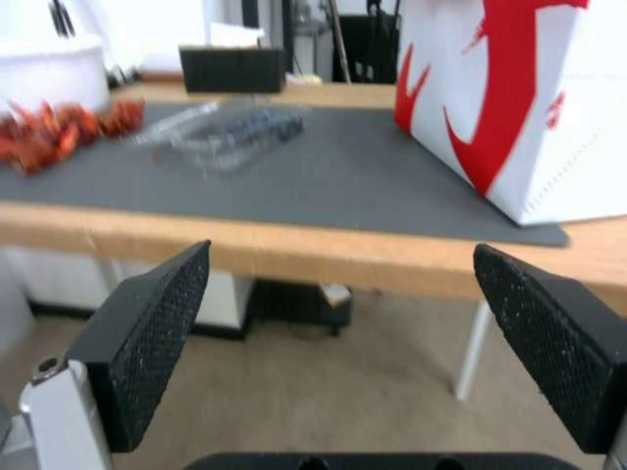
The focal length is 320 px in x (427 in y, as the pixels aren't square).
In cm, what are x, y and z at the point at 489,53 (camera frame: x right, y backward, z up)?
(19.1, -34.2, 15.1)

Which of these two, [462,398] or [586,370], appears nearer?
[586,370]

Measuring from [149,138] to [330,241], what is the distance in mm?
349

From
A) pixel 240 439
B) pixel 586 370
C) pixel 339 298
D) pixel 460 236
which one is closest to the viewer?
pixel 586 370

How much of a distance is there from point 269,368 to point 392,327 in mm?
545

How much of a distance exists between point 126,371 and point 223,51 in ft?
2.512

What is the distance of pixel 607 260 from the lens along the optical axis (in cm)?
29.9

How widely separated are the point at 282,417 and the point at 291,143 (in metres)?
0.816

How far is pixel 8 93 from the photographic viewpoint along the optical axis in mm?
512

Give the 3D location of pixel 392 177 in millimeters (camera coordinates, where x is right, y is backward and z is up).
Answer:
(99, -406, 58)

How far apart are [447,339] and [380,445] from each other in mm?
505

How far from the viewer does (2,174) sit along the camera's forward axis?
0.399m

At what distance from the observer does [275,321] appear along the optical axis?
1.382 metres

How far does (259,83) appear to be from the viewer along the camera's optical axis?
75.3 cm

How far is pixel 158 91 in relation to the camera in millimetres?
782

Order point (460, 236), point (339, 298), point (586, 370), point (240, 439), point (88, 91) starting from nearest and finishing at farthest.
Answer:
point (586, 370)
point (460, 236)
point (88, 91)
point (240, 439)
point (339, 298)

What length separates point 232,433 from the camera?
1.026m

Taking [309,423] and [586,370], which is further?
[309,423]

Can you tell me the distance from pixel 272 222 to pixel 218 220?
5.7 centimetres

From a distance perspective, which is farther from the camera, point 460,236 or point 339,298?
point 339,298

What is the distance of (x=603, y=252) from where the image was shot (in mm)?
308

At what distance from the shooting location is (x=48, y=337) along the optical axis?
1.369m

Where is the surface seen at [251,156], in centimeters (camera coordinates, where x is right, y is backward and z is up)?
(-9.1, -44.8, 8.6)
